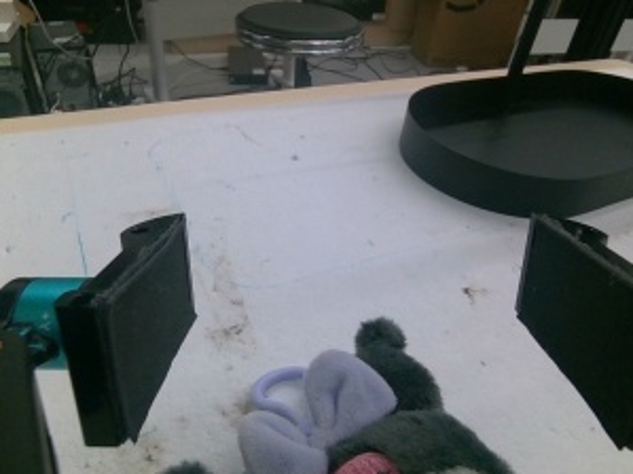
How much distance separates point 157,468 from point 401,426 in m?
0.09

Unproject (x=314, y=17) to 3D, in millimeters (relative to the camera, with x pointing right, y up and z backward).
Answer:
(-5, 544, -1137)

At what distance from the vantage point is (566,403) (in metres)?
0.19

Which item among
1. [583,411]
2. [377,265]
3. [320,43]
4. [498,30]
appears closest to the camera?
[583,411]

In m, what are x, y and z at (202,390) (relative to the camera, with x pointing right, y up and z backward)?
(-0.044, -0.060, -0.178)

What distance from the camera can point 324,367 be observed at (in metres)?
0.13

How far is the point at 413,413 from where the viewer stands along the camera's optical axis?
4.91 inches

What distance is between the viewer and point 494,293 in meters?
0.23

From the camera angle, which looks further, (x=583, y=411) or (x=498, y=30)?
(x=498, y=30)

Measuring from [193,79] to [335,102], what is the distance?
191.4cm

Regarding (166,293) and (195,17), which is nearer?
(166,293)

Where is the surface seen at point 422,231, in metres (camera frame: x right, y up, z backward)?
(0.062, 0.003, -0.272)

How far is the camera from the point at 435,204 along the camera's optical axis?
0.30m

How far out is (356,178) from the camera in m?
0.31

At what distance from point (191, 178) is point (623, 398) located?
10.45 inches

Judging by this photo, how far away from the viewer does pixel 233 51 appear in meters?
2.25

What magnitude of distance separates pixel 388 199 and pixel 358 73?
2.24 m

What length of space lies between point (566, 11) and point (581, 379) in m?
2.49

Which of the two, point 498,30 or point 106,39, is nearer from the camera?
point 106,39

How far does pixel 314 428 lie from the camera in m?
0.13

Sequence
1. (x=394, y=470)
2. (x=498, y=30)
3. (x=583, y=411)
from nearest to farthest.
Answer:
(x=394, y=470), (x=583, y=411), (x=498, y=30)

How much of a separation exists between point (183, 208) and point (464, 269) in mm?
163

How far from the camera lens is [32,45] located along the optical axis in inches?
53.91
